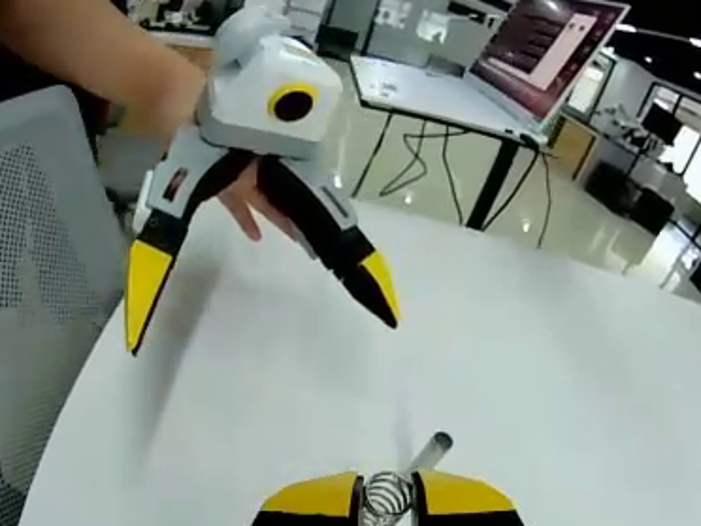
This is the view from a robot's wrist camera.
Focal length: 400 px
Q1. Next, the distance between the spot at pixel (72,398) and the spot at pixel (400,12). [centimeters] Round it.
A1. Around 551 centimeters.

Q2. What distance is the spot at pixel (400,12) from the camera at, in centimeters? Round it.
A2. Around 447 centimeters.

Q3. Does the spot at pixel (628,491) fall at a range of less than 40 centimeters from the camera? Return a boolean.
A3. True

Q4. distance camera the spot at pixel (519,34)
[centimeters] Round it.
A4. Around 60 centimeters.

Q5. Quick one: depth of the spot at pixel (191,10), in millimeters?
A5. Around 4252 millimeters.

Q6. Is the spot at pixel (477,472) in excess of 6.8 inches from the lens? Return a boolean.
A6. True

